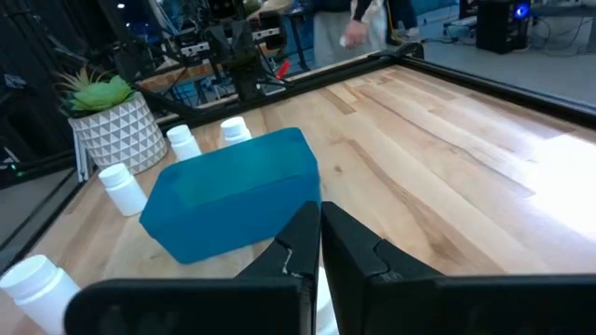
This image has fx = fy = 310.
Input: Give the two-axis move, ignoring depth, that centers the gripper on the bottle at (40, 287).
A: left by 23.5 centimetres; up by 13.6 centimetres
B: right by 23.5 centimetres; up by 13.6 centimetres
C: left by 23.5 centimetres; down by 13.6 centimetres
D: right by 23.5 centimetres; down by 13.6 centimetres
Output: C
Input: Distance the end effector must still advance to come level with the bottle at (40, 287)?
A: 25.6 centimetres
B: 11.3 centimetres
C: 38.6 centimetres
D: 17.0 centimetres
Output: B
